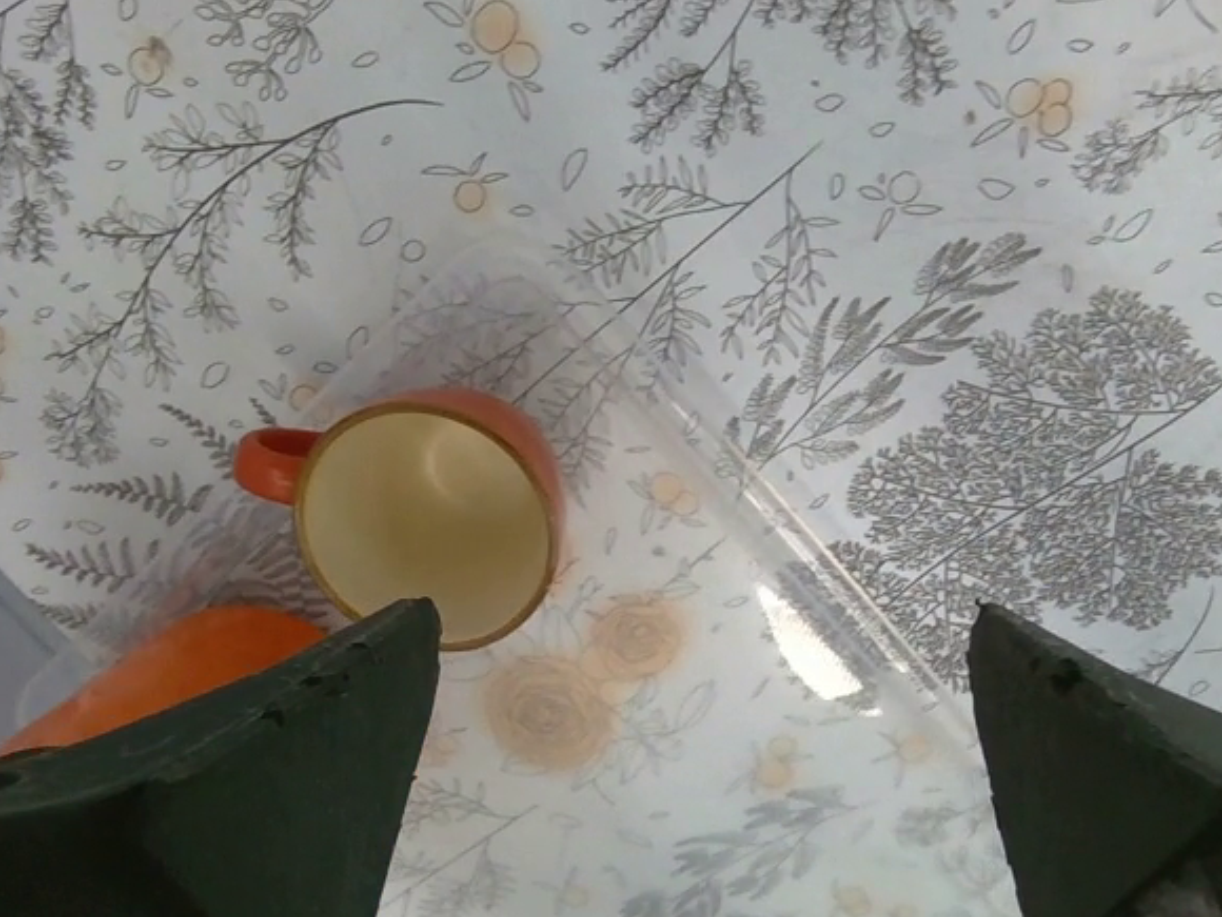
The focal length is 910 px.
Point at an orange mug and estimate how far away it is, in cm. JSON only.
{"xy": [424, 490], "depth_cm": 22.8}
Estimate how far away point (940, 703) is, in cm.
29.4
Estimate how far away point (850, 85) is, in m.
0.23
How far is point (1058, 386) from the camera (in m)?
0.26
